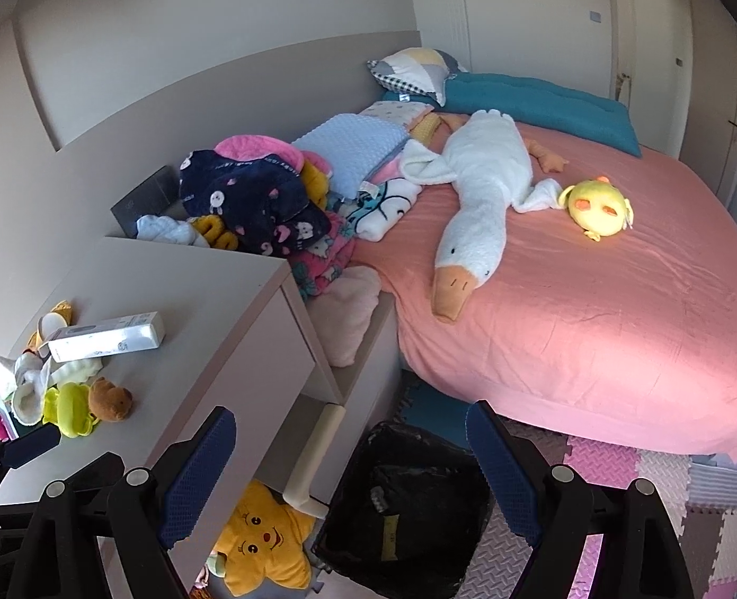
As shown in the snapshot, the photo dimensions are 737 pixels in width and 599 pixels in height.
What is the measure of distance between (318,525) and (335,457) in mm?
406

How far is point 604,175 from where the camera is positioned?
0.941 metres

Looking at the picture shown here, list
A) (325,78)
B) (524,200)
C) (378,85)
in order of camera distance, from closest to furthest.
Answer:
(524,200) < (325,78) < (378,85)

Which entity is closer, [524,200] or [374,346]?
[374,346]

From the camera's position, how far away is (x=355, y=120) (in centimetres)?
94.0

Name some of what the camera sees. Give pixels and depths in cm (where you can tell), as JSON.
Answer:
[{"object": "floor", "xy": [669, 474]}, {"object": "wide bed", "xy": [588, 304], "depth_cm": 58.7}]

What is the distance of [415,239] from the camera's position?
748 millimetres

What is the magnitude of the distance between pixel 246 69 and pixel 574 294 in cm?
102.7

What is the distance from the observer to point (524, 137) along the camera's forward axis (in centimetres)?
118.2

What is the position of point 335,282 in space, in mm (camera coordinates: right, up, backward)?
(-68, 36, -673)

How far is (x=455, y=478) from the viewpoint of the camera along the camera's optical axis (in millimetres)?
751

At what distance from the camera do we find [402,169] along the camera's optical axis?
2.762ft

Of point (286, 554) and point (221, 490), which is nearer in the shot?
point (221, 490)

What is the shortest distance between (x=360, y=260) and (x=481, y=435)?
0.652 metres

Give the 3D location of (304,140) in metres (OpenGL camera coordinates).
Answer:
(-0.177, 0.465, -0.854)

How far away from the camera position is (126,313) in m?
0.311

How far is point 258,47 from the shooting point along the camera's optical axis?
0.728 m

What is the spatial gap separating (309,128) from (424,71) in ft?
2.545
